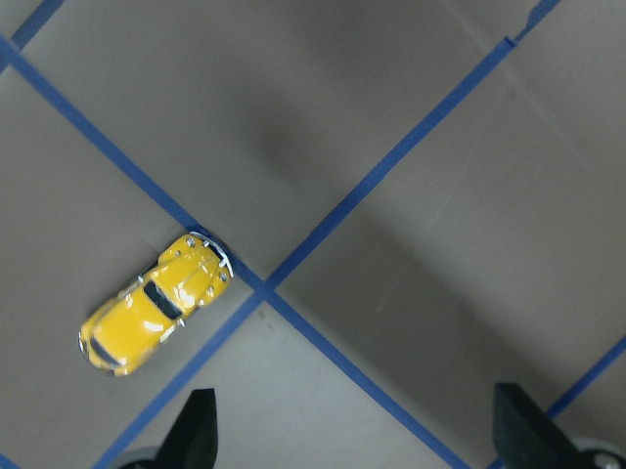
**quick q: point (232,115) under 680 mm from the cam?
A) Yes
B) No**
A

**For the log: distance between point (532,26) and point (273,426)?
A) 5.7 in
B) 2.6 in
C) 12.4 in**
C

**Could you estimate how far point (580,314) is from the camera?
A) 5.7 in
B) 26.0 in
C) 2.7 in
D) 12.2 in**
D

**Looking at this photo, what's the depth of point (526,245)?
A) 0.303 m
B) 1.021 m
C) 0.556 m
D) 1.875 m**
A

